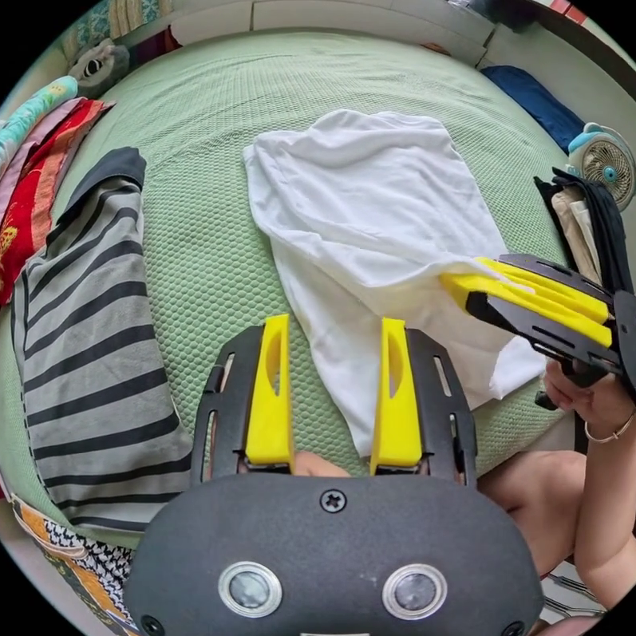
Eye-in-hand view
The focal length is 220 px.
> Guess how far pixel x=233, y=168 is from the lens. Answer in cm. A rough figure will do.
25 cm
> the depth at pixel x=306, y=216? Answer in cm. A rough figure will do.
23 cm
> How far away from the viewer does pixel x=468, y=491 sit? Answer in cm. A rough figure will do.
4 cm
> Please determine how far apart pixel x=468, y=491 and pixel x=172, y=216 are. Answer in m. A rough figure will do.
0.33 m
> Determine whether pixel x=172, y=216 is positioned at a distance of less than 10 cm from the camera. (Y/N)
N
